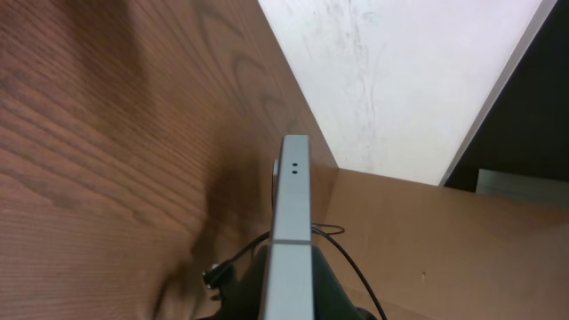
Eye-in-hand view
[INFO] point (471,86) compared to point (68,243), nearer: point (68,243)
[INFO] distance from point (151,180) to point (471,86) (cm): 51
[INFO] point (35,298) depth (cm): 24
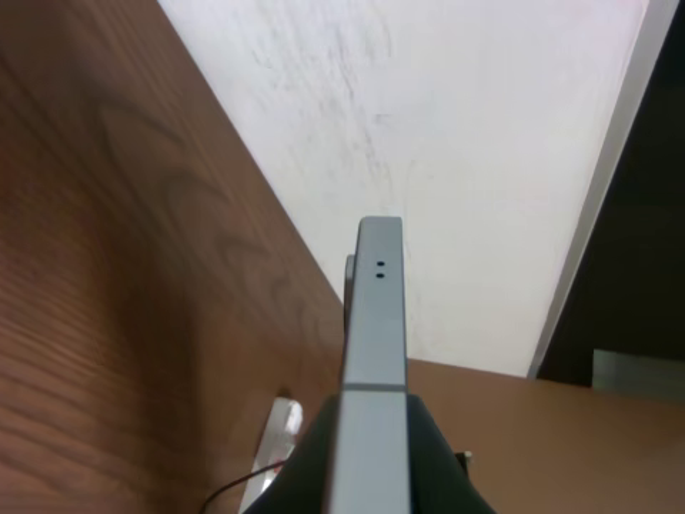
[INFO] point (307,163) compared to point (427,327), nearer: point (307,163)
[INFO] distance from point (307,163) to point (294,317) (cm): 26
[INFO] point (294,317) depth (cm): 70
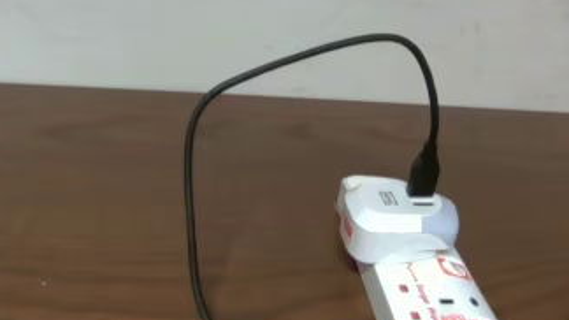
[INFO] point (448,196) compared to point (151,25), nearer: point (448,196)
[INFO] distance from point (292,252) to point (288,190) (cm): 8
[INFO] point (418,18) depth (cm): 60
